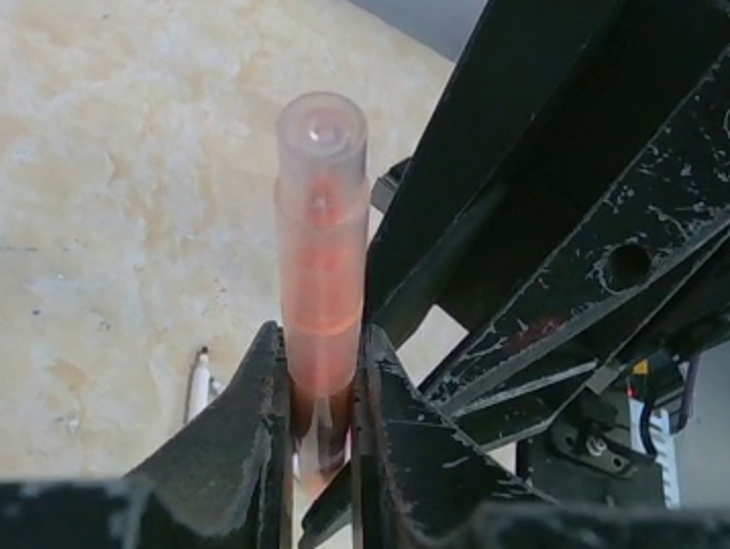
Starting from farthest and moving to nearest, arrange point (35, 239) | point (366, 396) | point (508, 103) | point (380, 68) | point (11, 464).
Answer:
point (380, 68)
point (35, 239)
point (11, 464)
point (508, 103)
point (366, 396)

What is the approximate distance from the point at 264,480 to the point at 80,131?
438 millimetres

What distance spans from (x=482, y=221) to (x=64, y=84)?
40.0 centimetres

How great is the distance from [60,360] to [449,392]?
303 mm

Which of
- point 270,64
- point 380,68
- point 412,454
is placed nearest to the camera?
point 412,454

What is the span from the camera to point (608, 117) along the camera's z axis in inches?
5.94

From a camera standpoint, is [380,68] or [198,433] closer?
[198,433]

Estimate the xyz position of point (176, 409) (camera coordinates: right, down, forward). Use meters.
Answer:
(-0.100, 0.071, 0.419)

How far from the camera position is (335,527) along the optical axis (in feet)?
0.490

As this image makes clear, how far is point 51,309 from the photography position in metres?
0.410

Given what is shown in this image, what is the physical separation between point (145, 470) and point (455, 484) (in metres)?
0.032

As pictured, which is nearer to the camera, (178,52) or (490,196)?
(490,196)

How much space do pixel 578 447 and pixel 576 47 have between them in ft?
1.430

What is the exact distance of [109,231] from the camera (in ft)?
1.481

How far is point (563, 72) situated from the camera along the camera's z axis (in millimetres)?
147

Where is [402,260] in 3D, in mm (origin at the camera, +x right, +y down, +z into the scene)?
(7, -3, 157)

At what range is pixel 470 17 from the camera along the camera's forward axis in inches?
29.57

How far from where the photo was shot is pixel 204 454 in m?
0.088

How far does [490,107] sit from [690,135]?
0.036 meters

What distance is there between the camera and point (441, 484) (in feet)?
0.267

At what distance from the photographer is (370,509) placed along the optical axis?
9.8cm

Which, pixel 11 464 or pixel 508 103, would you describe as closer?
pixel 508 103

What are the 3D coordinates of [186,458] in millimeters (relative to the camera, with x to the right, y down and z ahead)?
(-19, 20, 86)
